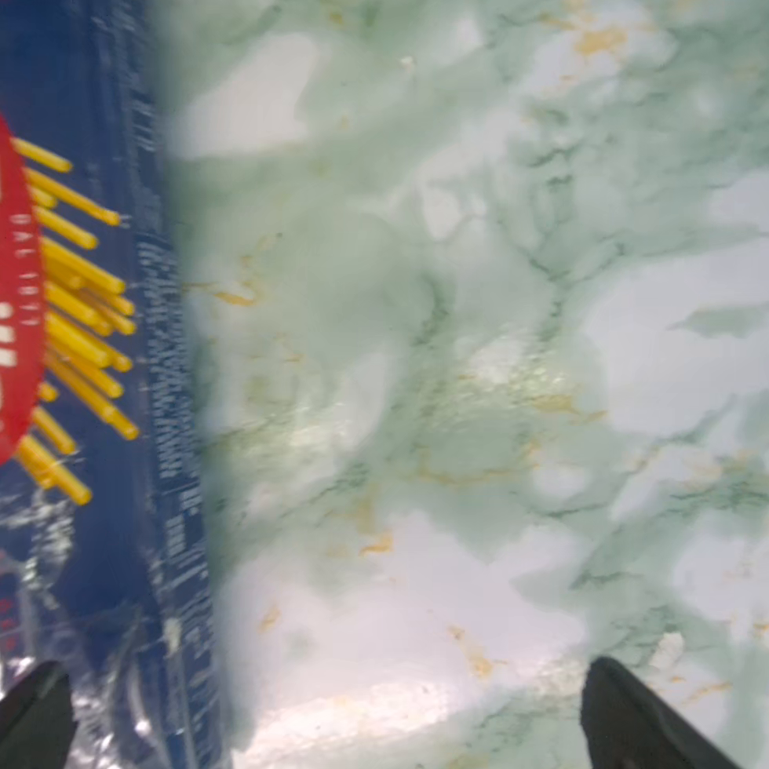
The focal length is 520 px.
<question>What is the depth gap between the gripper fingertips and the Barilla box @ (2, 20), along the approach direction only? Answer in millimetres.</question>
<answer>That'd be 87mm.</answer>
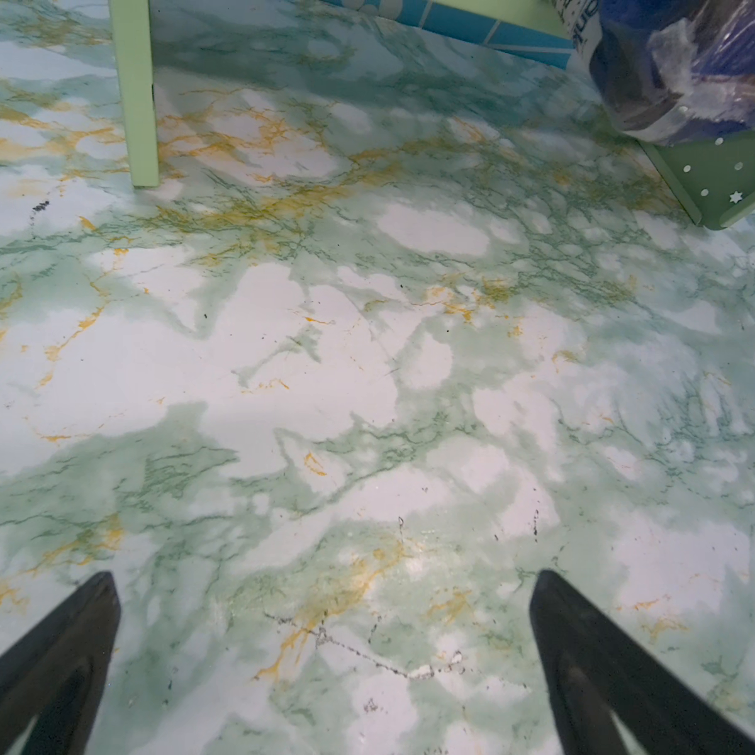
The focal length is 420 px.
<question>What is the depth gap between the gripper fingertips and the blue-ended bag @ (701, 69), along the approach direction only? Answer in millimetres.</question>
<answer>That'd be 86mm.</answer>
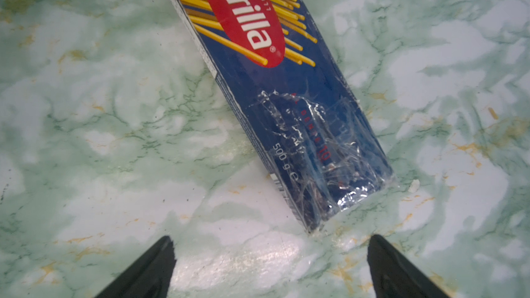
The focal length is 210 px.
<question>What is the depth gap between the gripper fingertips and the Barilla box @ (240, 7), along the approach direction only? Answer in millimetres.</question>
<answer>That'd be 74mm.</answer>
